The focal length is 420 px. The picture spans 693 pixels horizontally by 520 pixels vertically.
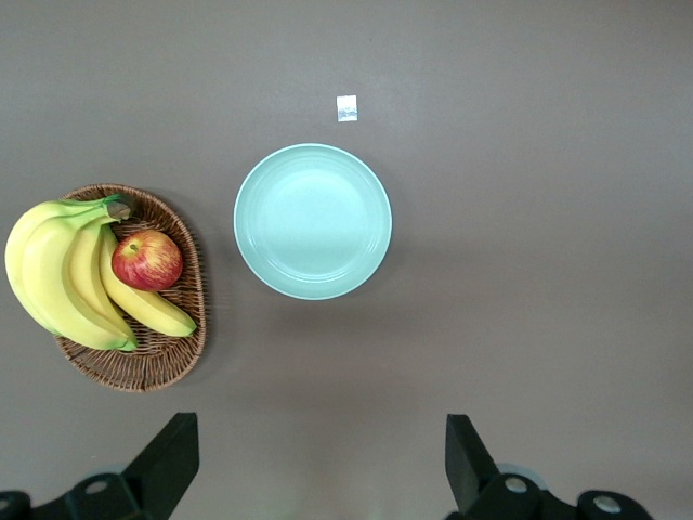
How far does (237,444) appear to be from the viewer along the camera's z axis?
24.79 inches

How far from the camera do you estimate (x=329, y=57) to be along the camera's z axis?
0.502m

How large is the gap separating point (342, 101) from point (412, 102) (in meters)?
0.085

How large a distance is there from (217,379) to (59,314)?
22.4 cm

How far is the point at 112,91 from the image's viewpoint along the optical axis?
51.2cm

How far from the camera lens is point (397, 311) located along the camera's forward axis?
0.578m

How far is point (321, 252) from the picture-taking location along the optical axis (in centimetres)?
55.3

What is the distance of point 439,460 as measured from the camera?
0.635 meters

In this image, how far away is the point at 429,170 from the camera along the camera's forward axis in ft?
1.750

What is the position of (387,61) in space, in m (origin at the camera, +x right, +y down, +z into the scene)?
(0.045, -0.245, 0.503)

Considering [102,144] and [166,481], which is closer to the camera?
[166,481]

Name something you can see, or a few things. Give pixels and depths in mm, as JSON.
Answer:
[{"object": "small paper scrap", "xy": [347, 108], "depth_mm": 516}]

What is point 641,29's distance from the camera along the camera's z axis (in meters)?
0.494

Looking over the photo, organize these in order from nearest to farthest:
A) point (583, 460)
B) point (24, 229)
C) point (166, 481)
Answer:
point (166, 481) → point (24, 229) → point (583, 460)

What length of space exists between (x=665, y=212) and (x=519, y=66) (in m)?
0.274

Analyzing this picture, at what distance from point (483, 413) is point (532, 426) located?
78 millimetres

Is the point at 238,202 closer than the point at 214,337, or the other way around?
the point at 238,202

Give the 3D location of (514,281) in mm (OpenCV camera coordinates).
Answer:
(224, 22, 568)
